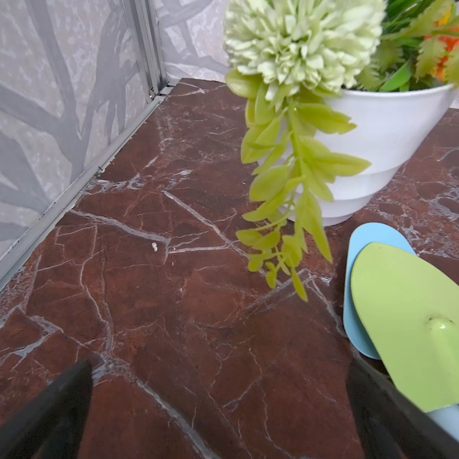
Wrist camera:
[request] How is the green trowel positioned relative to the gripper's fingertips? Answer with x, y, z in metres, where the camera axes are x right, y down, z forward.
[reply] (0.123, 0.015, 0.041)
